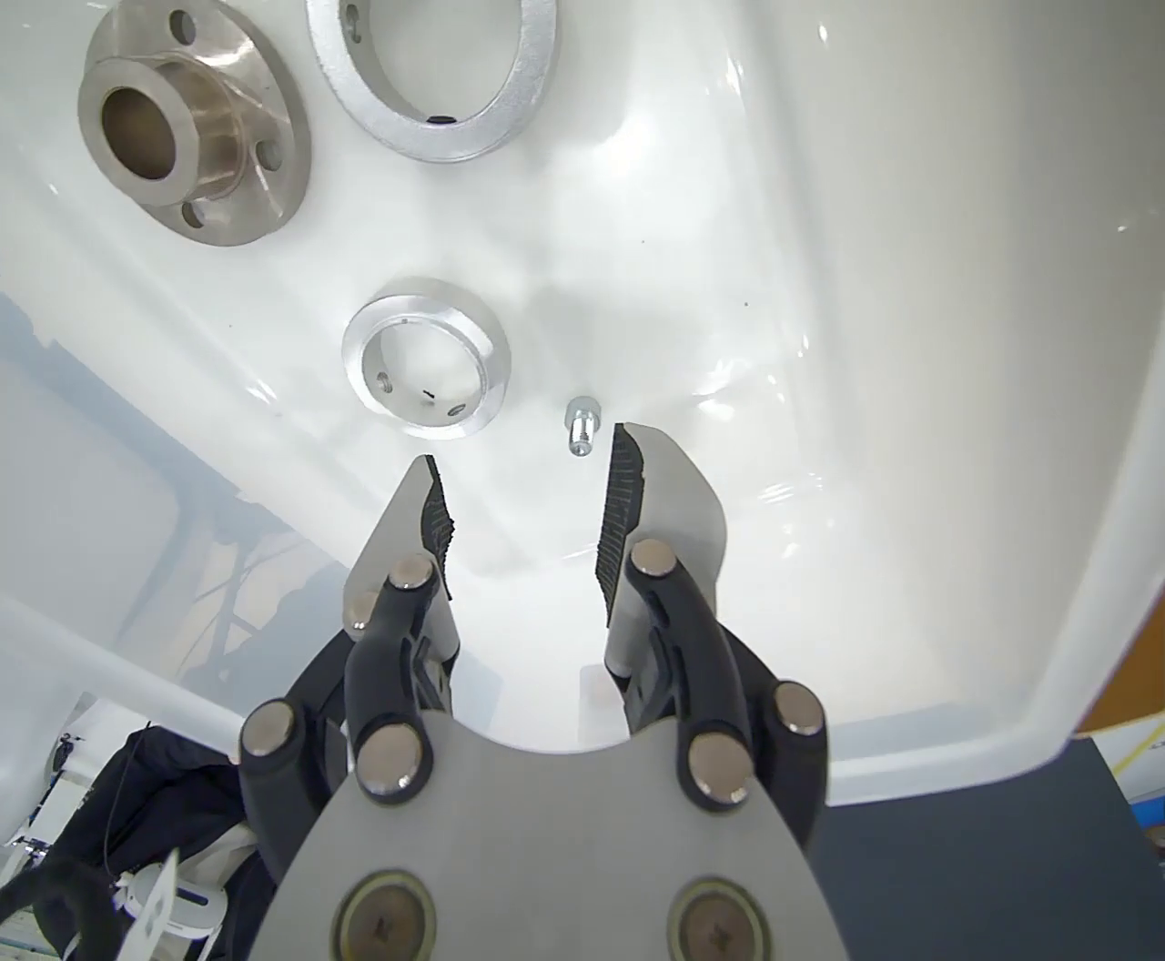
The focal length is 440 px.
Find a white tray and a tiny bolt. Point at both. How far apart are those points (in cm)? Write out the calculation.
White tray: at (910, 364), depth ≈ 13.2 cm
Tiny bolt: at (580, 426), depth ≈ 14.6 cm
Offset in the image plane ≈ 10.7 cm
Depth offset = 14.6 - 13.2 = 1.4 cm
Distance = √(offset in the image plane² + depth offset²) = √(10.7² + 1.4²) = 10.8 cm
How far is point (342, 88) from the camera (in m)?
0.085
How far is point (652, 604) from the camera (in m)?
0.079
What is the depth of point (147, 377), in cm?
15.5
